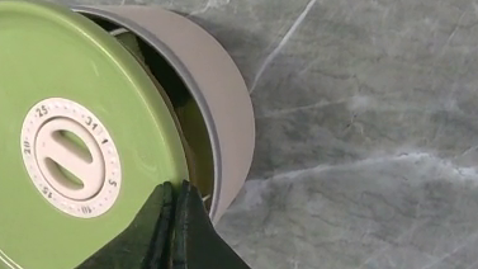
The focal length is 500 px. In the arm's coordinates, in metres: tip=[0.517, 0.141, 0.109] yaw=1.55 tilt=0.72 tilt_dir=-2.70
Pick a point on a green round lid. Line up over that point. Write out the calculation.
Green round lid: at (48, 136)
Where the gripper would land: (218, 160)
Gap right in the image ≈ -0.048 m
Gap up in the image ≈ 0.012 m
Image right, in the arm's axes = (cos(yaw), sin(yaw)) = (cos(1.55), sin(1.55)) = (0.021, 1.000)
Image up, in the arm's axes = (-sin(yaw), cos(yaw)) = (-1.000, 0.021)
Move = gap right × image right + gap up × image up = -0.048 × (0.021, 1.000) + 0.012 × (-1.000, 0.021) = (-0.013, -0.048) m
Goal = tip + move = (0.517, 0.141) + (-0.013, -0.048) = (0.504, 0.093) m
Distance to move = √((-0.013)² + (-0.048)²) = 0.050 m
Lined up before moving (within 0.02 m)? 0.050 ≥ 0.02, so no
